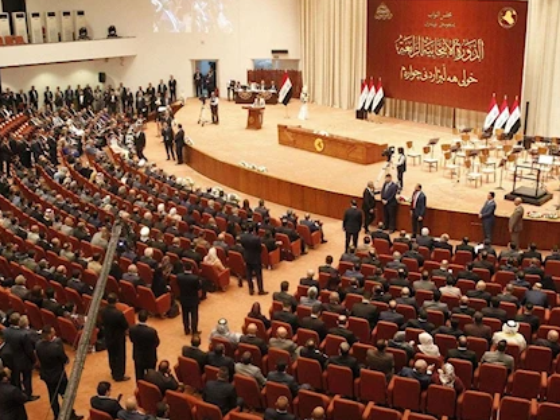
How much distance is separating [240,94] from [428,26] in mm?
9317

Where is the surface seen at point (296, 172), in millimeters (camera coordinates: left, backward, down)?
(-442, -18926, -969)

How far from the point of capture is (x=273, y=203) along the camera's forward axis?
18.1 metres

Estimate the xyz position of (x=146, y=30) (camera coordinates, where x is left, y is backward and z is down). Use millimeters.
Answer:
(5856, -31776, -7860)

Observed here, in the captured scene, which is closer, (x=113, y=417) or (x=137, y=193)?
(x=113, y=417)

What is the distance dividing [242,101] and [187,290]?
67.6 feet

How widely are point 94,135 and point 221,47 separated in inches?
395

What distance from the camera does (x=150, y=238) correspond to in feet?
45.3

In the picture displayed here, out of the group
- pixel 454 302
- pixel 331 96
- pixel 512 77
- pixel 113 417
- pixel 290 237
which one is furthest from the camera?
pixel 331 96

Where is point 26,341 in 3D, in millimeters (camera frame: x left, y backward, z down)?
(3032, -8678, 1569)

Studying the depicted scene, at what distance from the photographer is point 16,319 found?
8.85 metres

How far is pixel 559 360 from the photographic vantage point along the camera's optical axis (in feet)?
27.5

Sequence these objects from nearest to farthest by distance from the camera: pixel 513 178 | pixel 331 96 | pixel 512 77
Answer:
1. pixel 513 178
2. pixel 512 77
3. pixel 331 96

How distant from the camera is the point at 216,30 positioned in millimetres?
32127

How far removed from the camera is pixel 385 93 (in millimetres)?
25860

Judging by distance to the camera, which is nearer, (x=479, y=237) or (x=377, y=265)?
(x=377, y=265)

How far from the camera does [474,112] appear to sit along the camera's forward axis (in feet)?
77.6

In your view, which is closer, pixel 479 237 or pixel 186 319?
pixel 186 319

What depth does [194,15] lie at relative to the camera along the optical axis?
32.0 metres

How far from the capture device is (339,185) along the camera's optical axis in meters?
17.6

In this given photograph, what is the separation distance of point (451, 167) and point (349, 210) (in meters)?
5.15

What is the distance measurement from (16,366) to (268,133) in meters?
16.2

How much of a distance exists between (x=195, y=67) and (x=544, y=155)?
19386 millimetres
